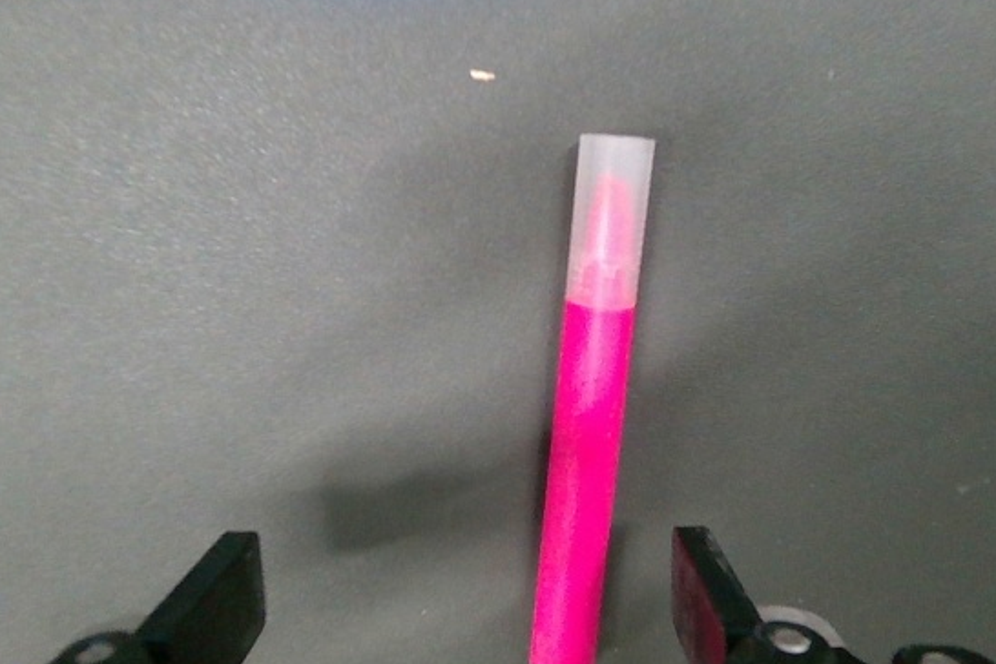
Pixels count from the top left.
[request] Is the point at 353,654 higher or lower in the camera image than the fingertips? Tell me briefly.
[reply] The point at 353,654 is lower in the camera image.
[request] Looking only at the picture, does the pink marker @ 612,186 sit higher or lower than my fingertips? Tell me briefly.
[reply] The pink marker @ 612,186 is higher in the picture.
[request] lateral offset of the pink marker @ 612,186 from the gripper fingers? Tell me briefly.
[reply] Close to 3.1 centimeters right.
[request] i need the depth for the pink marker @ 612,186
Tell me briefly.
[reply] It's about 15.0 centimeters away.
